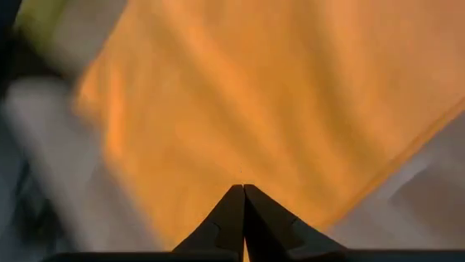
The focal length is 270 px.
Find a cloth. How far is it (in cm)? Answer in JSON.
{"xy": [284, 95], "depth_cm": 21.0}
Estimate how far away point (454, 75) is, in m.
0.160
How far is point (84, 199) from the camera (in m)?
0.324
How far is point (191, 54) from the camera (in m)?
0.254
